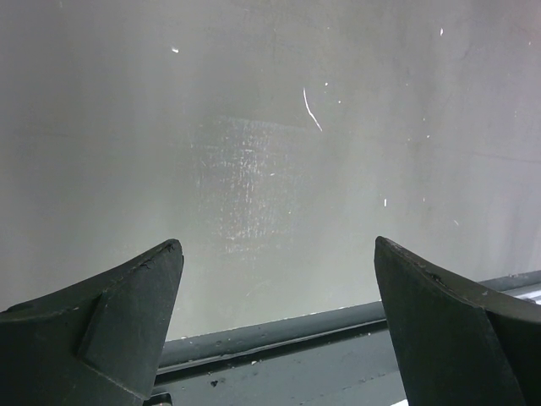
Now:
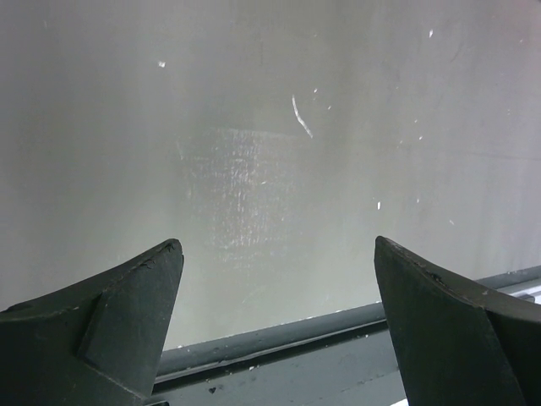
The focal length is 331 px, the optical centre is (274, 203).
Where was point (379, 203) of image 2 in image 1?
[385, 200]
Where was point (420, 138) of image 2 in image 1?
[428, 136]
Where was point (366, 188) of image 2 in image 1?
[373, 184]
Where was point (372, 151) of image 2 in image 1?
[380, 148]
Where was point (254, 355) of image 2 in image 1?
[257, 350]
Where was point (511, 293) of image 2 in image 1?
[513, 295]
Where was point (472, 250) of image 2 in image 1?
[476, 252]
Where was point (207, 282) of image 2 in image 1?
[212, 273]
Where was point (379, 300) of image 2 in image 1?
[380, 299]
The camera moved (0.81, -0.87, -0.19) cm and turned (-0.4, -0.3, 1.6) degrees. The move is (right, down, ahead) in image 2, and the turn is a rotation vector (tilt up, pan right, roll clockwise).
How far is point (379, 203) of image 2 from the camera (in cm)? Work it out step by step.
Same point in image 1: (385, 200)
Lens distortion: small
Without the rotation = (385, 200) rotated by (0.4, 0.3, -1.6) degrees = (387, 195)
Shift in x = 387 - 379 = 8 px, too small to triangulate
Depth by eye ~ 35.5 cm
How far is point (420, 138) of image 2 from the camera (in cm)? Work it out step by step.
Same point in image 1: (428, 136)
Lens distortion: small
Without the rotation = (428, 136) rotated by (0.4, 0.3, -1.6) degrees = (428, 129)
Shift in y = 129 - 138 = -9 px, too small to triangulate
Depth by eye ~ 36.4 cm
